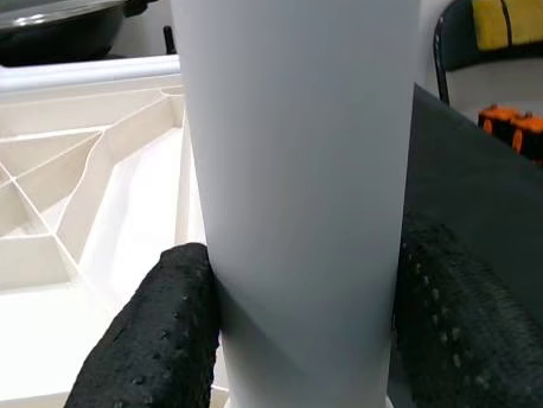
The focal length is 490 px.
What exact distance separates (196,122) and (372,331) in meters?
0.046

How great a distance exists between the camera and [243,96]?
6.5 cm

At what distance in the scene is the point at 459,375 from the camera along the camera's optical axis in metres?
0.063

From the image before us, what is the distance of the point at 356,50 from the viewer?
0.062m

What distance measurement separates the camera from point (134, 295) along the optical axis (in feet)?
0.254

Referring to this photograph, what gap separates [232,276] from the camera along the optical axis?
0.080m

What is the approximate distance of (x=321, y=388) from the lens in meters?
0.087

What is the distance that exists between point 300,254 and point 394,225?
17 millimetres

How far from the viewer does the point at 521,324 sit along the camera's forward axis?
6.2cm

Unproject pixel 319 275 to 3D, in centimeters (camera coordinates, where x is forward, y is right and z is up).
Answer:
(7.4, 0.7, -1.1)

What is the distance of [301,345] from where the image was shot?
82 mm

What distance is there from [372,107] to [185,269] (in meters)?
0.041

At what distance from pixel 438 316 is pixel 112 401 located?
4.5 cm

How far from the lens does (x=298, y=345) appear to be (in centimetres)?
8.2

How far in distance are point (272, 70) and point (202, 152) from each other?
0.063ft

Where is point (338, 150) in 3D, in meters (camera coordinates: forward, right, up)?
(0.066, 0.009, 0.007)

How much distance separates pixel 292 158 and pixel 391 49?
2.0cm

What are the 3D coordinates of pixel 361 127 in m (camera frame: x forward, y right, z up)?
(0.066, 0.012, 0.010)
